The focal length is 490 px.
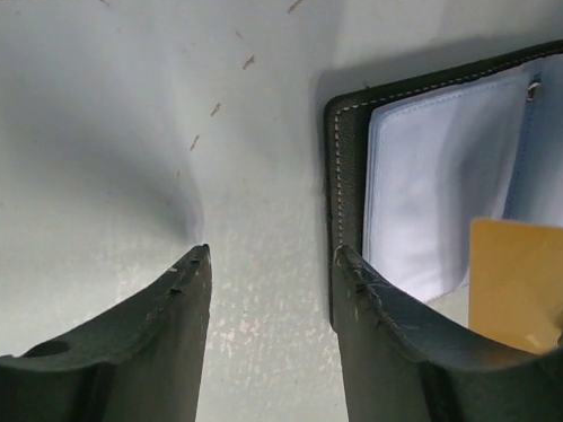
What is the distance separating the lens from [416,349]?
7.3cm

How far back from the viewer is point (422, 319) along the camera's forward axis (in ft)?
0.30

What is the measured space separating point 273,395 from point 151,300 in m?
0.13

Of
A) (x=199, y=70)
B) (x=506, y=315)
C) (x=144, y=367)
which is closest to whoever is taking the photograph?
(x=144, y=367)

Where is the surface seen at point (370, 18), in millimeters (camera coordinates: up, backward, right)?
(54, -135, 25)

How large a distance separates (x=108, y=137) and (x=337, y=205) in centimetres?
7.6

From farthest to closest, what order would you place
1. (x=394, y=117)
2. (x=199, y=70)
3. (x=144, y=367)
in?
(x=394, y=117) → (x=199, y=70) → (x=144, y=367)

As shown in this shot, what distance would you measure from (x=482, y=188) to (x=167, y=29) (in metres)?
0.13

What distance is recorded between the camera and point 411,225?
0.18m

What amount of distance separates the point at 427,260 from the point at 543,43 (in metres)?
0.09

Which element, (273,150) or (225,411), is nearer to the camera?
(273,150)

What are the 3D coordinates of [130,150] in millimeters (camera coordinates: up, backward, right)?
(16, -130, -41)

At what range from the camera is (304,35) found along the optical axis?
0.13 metres

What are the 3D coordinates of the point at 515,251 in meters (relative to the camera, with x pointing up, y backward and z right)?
(-0.014, -0.175, 0.084)

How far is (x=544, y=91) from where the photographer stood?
0.563 ft

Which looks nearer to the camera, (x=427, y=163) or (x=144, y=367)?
(x=144, y=367)

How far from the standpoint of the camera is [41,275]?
0.462 ft

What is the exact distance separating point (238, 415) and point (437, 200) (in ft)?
0.41

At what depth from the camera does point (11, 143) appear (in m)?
0.12

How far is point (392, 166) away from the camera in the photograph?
0.517 ft

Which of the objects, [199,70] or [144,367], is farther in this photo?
[199,70]

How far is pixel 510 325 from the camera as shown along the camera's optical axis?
19.2cm

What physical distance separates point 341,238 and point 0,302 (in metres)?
0.11
